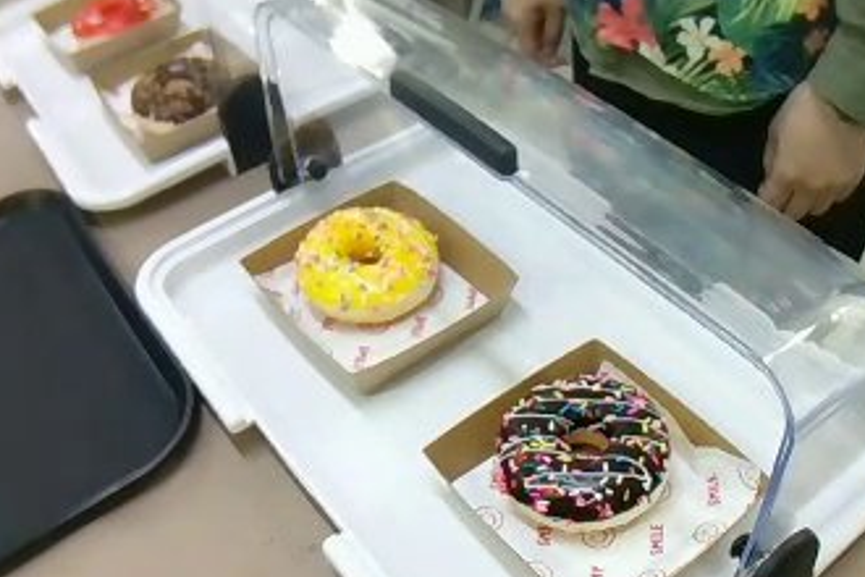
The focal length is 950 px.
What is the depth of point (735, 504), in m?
0.494
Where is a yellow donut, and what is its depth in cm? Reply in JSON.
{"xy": [368, 263], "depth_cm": 62.2}
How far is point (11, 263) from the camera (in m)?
0.673
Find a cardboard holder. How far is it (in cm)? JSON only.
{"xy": [465, 255], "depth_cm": 63.0}
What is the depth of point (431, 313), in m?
0.613
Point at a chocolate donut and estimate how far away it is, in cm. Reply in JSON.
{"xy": [583, 444], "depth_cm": 49.9}
